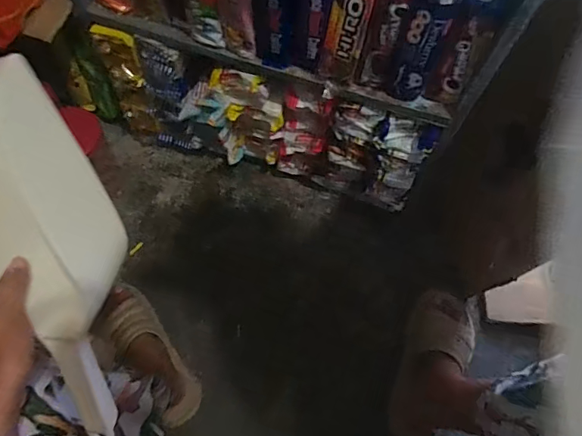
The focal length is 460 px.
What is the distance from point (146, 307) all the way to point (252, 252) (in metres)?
0.218

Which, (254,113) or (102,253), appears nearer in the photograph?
(102,253)

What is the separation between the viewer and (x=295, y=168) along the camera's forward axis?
866 mm

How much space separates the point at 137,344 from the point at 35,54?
46.1 cm

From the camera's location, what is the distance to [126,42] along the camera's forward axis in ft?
2.137

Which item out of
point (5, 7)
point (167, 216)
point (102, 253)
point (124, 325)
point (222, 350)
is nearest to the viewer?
point (102, 253)

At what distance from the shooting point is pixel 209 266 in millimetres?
857

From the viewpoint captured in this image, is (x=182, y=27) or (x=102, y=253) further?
(x=182, y=27)

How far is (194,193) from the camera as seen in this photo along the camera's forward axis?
0.894 m

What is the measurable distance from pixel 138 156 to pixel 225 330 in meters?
0.387

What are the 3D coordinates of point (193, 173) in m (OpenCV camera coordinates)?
(-0.195, -0.088, 0.898)

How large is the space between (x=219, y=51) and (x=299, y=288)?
0.437 m

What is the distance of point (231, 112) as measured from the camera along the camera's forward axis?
2.408ft

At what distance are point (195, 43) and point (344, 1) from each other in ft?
0.755

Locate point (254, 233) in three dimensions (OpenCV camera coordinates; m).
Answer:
(-0.073, 0.028, 0.883)

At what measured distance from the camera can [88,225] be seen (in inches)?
11.76

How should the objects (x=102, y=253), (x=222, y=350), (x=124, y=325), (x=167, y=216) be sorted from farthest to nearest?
(x=167, y=216) → (x=222, y=350) → (x=124, y=325) → (x=102, y=253)

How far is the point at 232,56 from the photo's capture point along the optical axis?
63.2 cm

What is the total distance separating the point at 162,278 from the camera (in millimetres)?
834

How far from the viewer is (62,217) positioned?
0.291 m

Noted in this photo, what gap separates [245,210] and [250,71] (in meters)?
0.313

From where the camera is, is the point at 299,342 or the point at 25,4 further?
the point at 299,342

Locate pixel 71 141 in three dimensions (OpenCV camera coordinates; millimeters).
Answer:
(-138, -48, 279)
